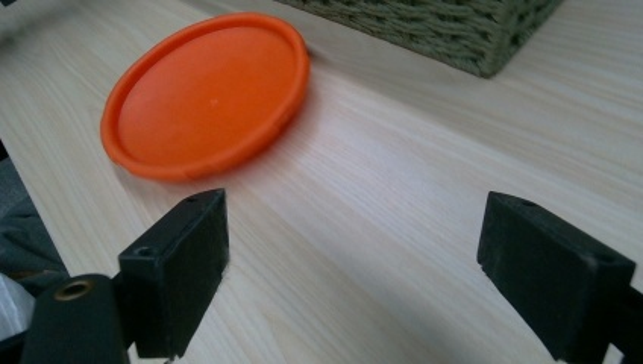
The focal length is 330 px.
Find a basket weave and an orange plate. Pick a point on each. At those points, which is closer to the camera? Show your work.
Basket weave: pixel (469, 34), depth ≈ 18.3 cm
Orange plate: pixel (207, 97), depth ≈ 23.8 cm
Depths: 18.3 < 23.8
Answer: basket weave
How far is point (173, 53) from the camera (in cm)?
26.0
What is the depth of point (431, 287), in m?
0.145
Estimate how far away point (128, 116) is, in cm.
23.4
